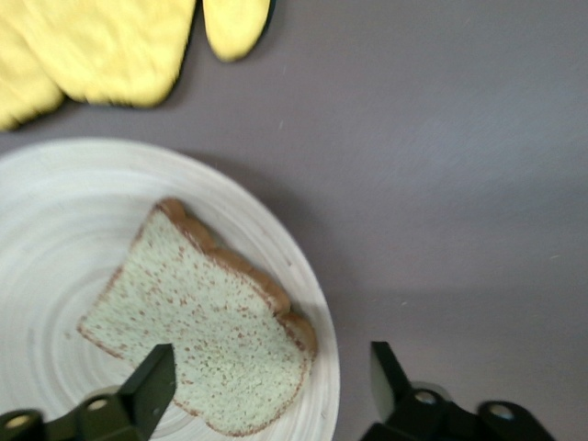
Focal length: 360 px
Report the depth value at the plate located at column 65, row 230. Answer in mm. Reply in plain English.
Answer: The depth is 241 mm.
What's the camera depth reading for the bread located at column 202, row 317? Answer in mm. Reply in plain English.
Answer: Approximately 230 mm.
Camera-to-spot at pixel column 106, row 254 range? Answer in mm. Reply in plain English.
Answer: About 248 mm from the camera.
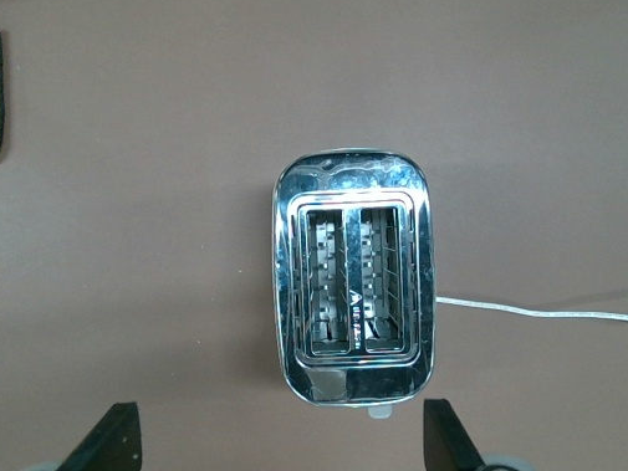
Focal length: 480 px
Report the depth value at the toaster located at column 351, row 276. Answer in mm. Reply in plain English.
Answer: The depth is 462 mm.
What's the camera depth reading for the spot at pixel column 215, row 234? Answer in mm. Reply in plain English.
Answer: Approximately 636 mm.
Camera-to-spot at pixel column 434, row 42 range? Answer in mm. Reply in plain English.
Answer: About 628 mm from the camera.
